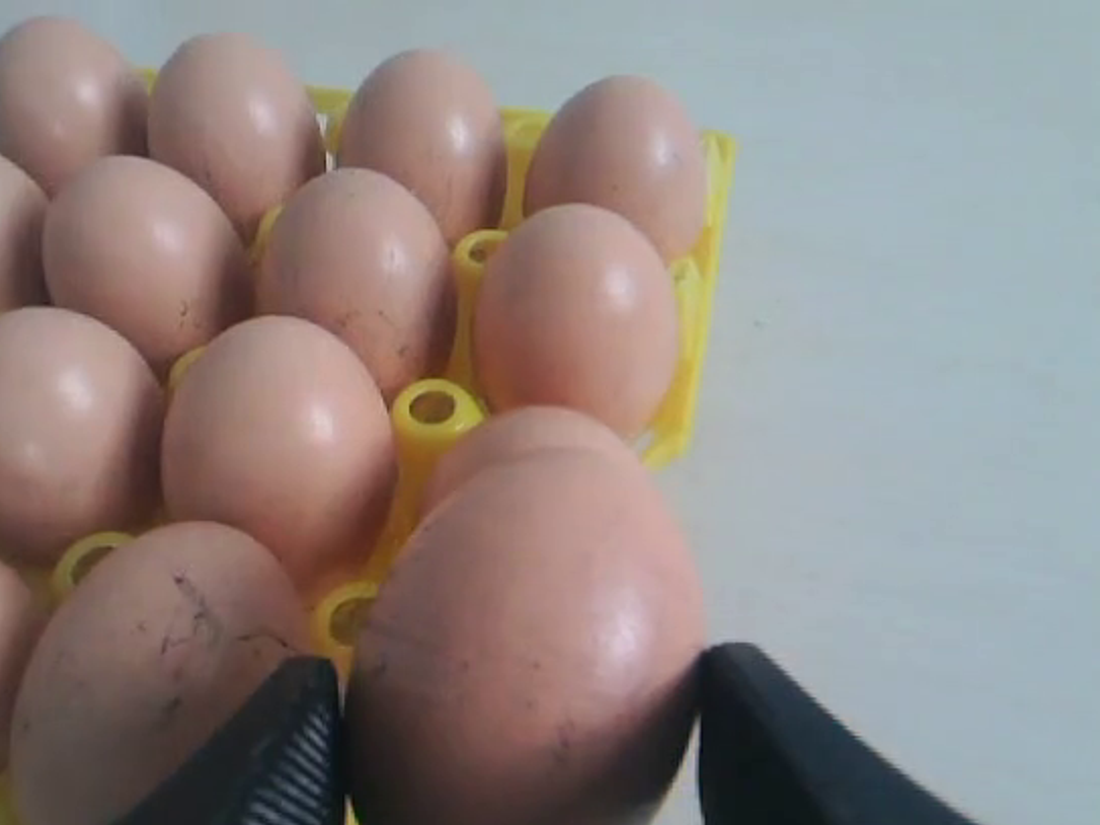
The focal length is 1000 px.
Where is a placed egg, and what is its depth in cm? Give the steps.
Pixel: (357, 264)
Opposite edges: (282, 214), (453, 333)
Apparent size = √((453 − 282)² + (333 − 214)²) = 208 px
Actual size ≈ 4.1 cm
Distance from the camera = focal length × actual size / apparent size = 1000 × 4.1 / 208 = 19.7 cm
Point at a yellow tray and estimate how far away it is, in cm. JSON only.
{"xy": [434, 410], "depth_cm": 19.8}
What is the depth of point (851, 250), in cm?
29.3
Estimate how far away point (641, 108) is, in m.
0.218
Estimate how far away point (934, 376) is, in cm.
26.1
